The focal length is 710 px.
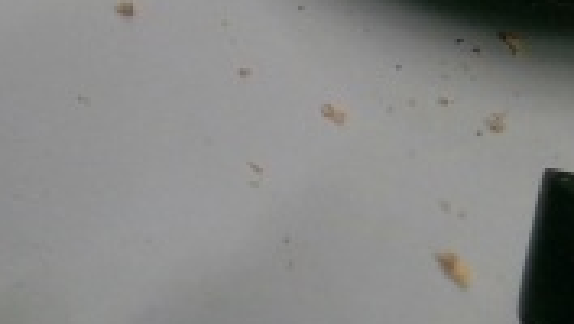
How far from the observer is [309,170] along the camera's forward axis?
15.4cm

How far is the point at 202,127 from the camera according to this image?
0.152 metres

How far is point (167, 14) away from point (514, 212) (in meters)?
0.089

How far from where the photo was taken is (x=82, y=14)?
0.161 meters

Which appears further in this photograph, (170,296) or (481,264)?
(481,264)

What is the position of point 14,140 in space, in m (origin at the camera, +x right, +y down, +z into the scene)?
(-0.056, -0.004, 0.137)

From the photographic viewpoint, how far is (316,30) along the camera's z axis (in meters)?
0.178

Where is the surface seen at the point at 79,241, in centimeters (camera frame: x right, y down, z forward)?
(-3.9, 1.5, 12.9)

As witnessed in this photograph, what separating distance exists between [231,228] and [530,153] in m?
0.073

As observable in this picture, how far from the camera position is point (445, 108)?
17.5 centimetres

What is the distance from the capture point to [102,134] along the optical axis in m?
0.144

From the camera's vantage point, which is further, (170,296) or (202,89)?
(202,89)

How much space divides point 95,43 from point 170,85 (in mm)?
20

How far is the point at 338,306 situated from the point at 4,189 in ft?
0.223

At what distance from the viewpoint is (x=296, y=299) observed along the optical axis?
5.35 inches

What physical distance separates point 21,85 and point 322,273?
0.243ft

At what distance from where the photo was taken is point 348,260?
144mm

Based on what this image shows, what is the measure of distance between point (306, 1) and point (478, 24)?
4.5 centimetres

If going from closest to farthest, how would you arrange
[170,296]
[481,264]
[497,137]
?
[170,296] → [481,264] → [497,137]

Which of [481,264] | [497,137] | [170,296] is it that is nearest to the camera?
[170,296]

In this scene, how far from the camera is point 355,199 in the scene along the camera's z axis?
15.3 cm

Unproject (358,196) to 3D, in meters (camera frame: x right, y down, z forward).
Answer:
(0.014, 0.007, 0.153)
